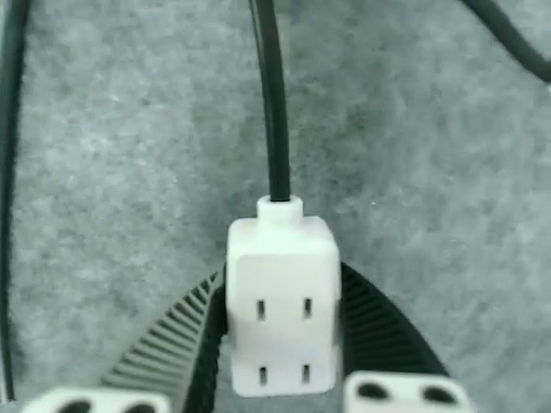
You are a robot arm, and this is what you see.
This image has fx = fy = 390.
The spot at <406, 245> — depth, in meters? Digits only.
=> 0.135
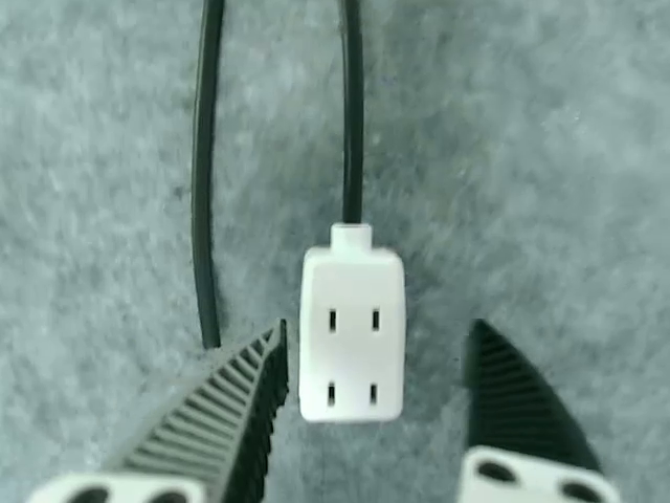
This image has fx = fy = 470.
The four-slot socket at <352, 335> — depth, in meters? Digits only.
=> 0.127
